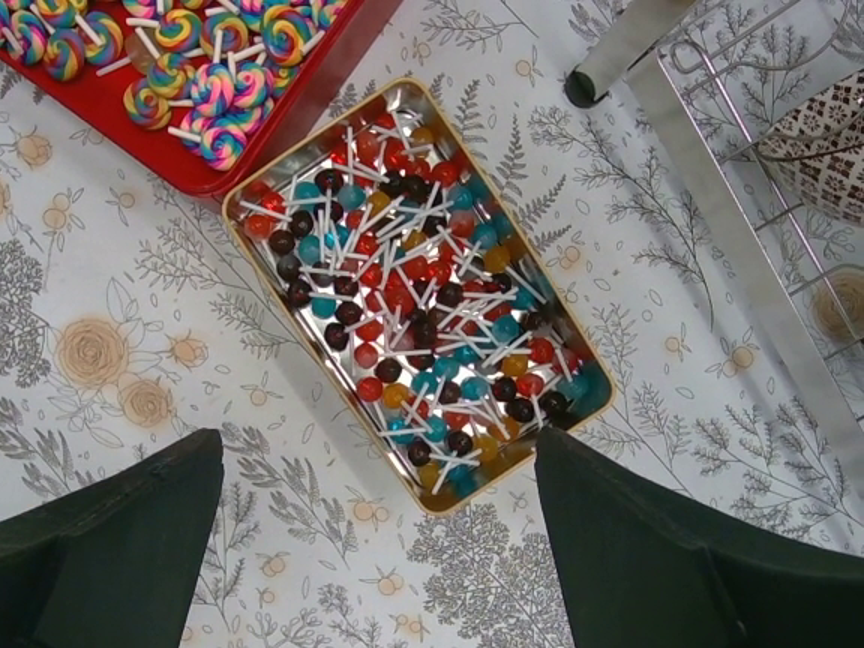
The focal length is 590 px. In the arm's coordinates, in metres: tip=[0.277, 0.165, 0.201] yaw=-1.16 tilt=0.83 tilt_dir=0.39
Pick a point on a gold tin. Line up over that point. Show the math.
Gold tin: pixel (405, 98)
Where the gripper would land: (377, 389)
Gap right in the picture ≈ 0.015 m
Gap up in the picture ≈ 0.149 m
Picture right, in the arm's axes = (cos(yaw), sin(yaw)) = (cos(-1.16), sin(-1.16)) = (0.399, -0.917)
Picture up, in the arm's axes = (-sin(yaw), cos(yaw)) = (0.917, 0.399)
Move = gap right × picture right + gap up × picture up = 0.015 × (0.399, -0.917) + 0.149 × (0.917, 0.399) = (0.143, 0.046) m
Goal = tip + move = (0.277, 0.165) + (0.143, 0.046) = (0.420, 0.211) m
Length of the move = √(0.143² + 0.046²) = 0.150 m
Lined up to begin with (within 0.02 m)? 0.150 ≥ 0.02, so no
